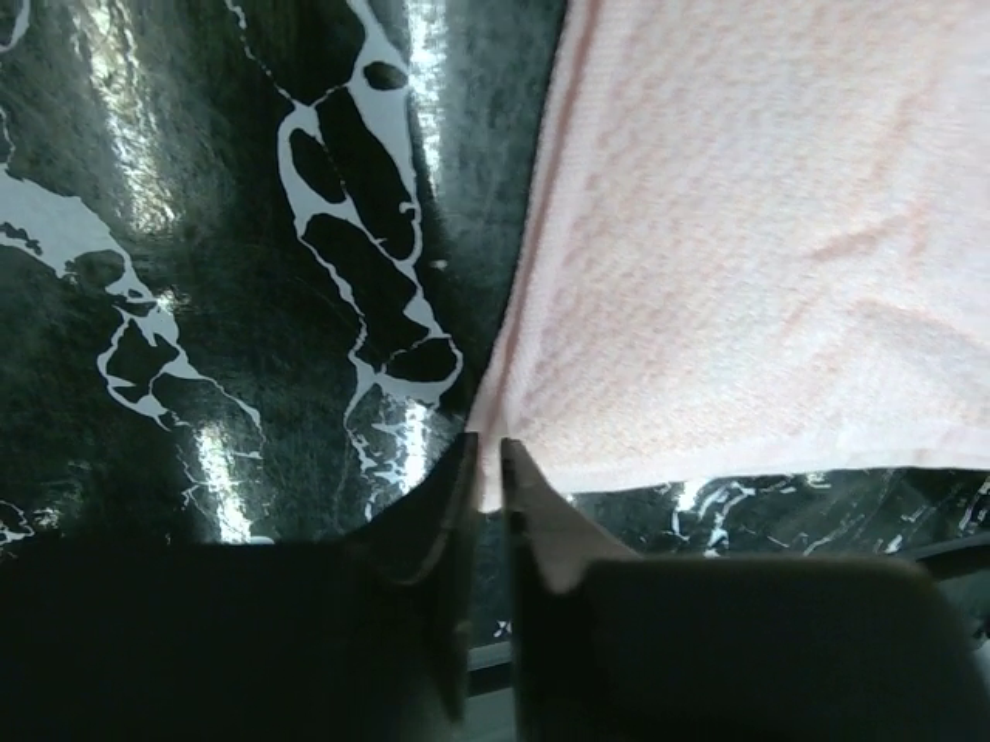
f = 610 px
### Compute the depth of the peach-pink rectangular cloth towel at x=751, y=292 in camera coordinates. [inches]
6.0

### Follow the gripper's pointing line: does it get within 2 inches of the peach-pink rectangular cloth towel?
no

